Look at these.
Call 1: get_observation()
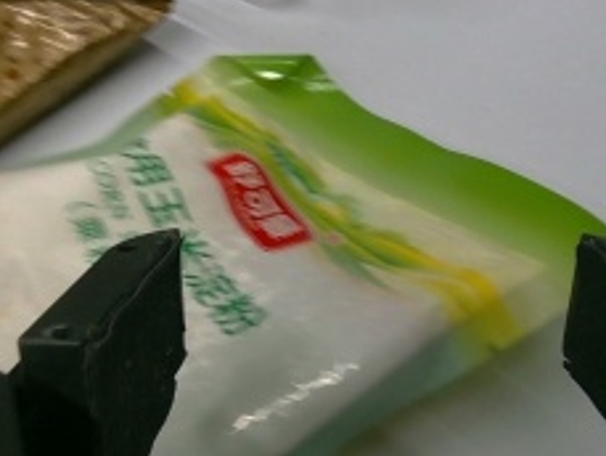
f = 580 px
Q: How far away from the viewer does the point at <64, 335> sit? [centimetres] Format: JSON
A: {"answer_cm": 6.7}
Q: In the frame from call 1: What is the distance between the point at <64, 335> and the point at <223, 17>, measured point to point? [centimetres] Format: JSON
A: {"answer_cm": 22.7}
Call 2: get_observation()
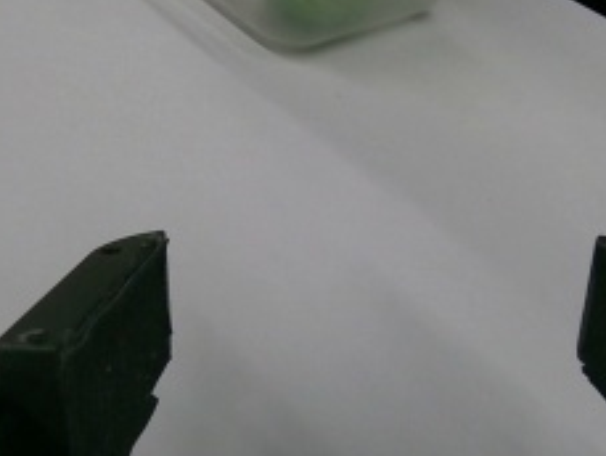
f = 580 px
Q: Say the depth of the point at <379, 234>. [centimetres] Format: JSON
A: {"answer_cm": 20.1}
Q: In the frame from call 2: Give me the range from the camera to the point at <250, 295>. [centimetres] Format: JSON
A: {"answer_cm": 17.3}
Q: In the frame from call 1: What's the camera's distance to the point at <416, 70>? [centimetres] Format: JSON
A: {"answer_cm": 23.1}
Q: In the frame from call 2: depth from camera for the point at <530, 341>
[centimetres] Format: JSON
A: {"answer_cm": 18.0}
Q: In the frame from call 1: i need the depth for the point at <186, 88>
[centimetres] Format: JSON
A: {"answer_cm": 20.5}
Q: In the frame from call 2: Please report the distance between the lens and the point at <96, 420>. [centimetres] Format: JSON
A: {"answer_cm": 7.1}
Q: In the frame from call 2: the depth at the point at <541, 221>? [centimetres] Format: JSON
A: {"answer_cm": 22.2}
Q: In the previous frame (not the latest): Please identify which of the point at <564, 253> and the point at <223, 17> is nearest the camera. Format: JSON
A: {"answer": "point at <564, 253>"}
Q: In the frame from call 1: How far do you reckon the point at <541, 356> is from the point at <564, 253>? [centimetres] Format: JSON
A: {"answer_cm": 3.4}
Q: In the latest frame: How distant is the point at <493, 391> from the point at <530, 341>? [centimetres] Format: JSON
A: {"answer_cm": 2.5}
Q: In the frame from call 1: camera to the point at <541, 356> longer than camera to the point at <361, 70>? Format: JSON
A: {"answer": false}
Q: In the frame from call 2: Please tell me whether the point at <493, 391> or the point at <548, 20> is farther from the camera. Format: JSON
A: {"answer": "point at <548, 20>"}
